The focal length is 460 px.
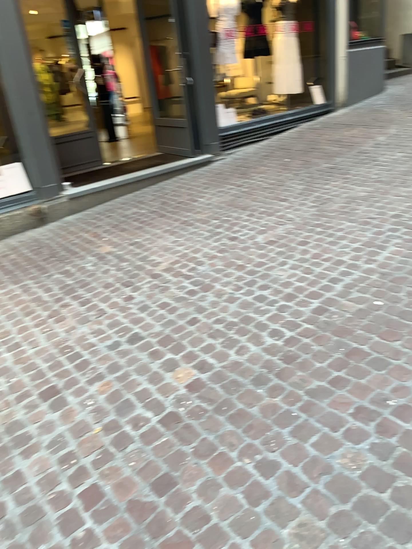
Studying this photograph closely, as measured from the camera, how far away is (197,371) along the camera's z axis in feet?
7.62

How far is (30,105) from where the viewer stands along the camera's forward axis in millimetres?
4398

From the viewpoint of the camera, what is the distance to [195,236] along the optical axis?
3.96 m

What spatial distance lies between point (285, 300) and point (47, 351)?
1456 millimetres

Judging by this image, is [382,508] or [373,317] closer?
[382,508]

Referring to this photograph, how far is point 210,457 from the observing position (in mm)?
1812

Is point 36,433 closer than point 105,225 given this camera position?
Yes

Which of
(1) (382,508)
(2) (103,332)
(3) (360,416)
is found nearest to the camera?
(1) (382,508)

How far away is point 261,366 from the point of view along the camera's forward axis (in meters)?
2.26

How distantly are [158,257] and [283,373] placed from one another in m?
1.77

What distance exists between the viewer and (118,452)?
6.28 feet

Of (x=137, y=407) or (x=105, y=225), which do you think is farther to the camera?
(x=105, y=225)

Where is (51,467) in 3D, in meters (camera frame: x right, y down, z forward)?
(-0.64, 0.83, 1.90)

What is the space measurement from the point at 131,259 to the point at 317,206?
1720mm

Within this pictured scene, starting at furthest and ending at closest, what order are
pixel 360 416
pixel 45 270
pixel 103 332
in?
pixel 45 270 > pixel 103 332 > pixel 360 416

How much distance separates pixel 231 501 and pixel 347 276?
1689 millimetres

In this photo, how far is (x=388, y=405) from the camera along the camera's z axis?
6.11 ft

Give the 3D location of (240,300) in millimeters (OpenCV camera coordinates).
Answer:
(221, 199, 2863)

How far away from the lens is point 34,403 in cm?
230

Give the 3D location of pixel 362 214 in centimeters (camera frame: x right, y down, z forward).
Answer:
(129, -44, 374)

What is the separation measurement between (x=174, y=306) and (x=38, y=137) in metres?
2.66

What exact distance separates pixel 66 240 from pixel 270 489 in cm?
337

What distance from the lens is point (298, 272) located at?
305 centimetres
